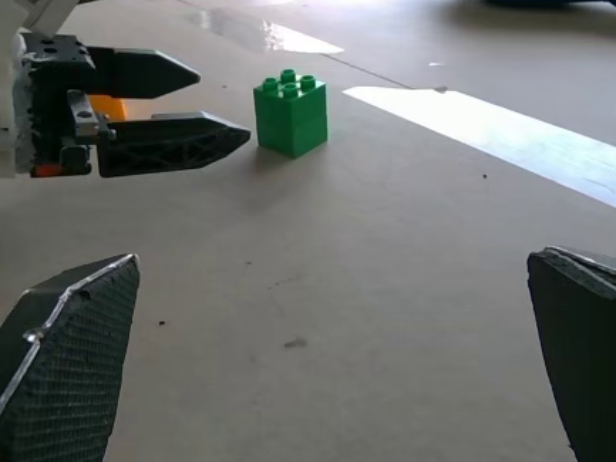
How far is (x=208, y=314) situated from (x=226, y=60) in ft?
0.964

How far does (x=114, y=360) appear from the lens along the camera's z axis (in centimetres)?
8.8

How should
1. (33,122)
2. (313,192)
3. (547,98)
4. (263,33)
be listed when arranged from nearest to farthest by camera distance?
1. (33,122)
2. (313,192)
3. (547,98)
4. (263,33)

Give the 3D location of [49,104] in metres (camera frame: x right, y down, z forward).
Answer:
(-0.118, -0.058, 0.250)

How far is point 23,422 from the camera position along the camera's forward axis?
6.2 centimetres

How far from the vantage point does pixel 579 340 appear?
0.084 meters

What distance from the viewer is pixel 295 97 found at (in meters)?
0.318

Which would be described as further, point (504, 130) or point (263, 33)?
point (263, 33)

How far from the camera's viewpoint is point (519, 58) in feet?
1.435

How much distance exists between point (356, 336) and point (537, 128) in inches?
7.95

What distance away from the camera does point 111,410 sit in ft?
0.286

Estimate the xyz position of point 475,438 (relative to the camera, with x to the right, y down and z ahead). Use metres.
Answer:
(0.054, 0.067, 0.185)

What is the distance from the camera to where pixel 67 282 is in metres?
0.083

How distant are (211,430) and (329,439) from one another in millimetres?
40

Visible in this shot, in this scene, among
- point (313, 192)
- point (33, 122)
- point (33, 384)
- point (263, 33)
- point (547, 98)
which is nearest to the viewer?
point (33, 384)

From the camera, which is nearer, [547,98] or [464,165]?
[464,165]

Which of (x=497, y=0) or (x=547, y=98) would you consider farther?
(x=497, y=0)

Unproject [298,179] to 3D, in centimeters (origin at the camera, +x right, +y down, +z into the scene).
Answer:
(-0.6, -2.9, 31.5)

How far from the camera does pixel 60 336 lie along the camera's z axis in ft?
0.232

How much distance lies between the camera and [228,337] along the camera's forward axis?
22.4cm

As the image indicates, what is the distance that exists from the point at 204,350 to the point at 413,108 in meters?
0.231

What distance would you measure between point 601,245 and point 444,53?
9.81 inches

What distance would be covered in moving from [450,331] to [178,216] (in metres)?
0.148
